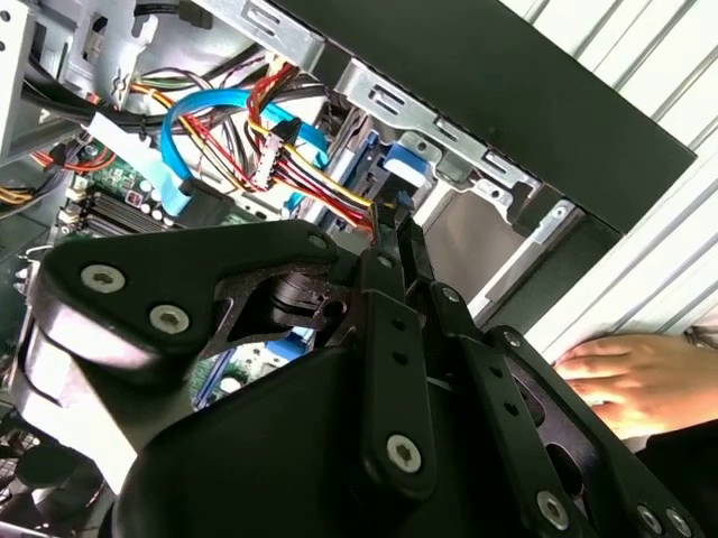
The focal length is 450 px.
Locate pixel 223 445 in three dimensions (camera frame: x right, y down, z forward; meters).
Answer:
(-0.019, 0.025, 0.061)

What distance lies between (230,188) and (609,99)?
0.866 ft

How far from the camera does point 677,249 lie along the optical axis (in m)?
0.374

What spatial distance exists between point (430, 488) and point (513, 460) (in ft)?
0.061

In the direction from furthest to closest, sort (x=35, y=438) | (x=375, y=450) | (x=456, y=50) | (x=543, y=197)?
1. (x=35, y=438)
2. (x=543, y=197)
3. (x=456, y=50)
4. (x=375, y=450)

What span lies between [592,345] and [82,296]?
0.447m

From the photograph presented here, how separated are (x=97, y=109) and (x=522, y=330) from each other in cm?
25.9

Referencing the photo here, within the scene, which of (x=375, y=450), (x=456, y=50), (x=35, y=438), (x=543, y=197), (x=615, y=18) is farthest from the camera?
(x=35, y=438)

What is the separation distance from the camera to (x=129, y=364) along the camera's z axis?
66 mm

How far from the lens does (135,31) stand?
242 mm

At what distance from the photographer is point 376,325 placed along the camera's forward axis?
89 millimetres

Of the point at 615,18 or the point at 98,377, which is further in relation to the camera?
the point at 615,18

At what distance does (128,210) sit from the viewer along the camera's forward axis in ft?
1.097

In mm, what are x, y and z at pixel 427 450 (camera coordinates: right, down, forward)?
(11, 28, 67)

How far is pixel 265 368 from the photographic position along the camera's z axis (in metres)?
0.422

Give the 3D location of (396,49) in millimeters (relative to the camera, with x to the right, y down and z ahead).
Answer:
(13, -70, 142)

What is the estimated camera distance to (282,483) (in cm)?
6.0

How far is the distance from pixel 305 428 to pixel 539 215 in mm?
139

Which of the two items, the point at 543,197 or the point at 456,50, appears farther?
the point at 543,197

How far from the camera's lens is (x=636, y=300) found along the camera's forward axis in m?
0.401

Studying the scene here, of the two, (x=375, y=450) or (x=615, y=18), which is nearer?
(x=375, y=450)

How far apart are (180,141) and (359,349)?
0.292 m

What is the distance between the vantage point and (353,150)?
7.41 inches
